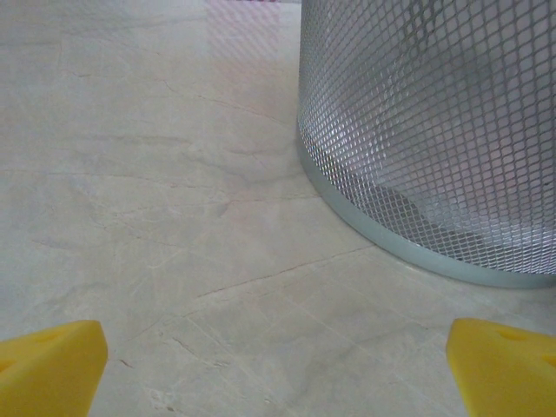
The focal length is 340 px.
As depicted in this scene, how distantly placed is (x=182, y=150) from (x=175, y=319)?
11.1 cm

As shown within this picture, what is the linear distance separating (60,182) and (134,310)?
9.9 cm

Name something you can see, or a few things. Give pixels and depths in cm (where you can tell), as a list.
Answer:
- pale marbled table (131,174): 20.5 cm
- round grey metal-mesh bin (434,130)

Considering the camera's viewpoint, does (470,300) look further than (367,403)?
Yes

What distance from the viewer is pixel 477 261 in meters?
0.15

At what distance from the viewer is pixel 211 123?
238 millimetres

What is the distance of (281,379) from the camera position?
139mm

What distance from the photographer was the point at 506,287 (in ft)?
0.55

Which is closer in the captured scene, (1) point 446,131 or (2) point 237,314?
(1) point 446,131

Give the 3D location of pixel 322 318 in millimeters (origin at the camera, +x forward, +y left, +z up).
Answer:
(156, -23, -50)

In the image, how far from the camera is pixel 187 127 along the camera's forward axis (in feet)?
0.77

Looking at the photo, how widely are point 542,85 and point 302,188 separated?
12.3cm

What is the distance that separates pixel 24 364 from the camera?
67 mm

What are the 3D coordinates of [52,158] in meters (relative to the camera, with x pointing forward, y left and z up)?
(0.211, 0.137, 0.032)

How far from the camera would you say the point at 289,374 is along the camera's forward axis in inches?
5.53

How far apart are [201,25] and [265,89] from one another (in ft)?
0.41

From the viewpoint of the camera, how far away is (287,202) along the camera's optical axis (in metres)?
0.20

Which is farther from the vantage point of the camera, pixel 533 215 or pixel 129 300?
pixel 129 300
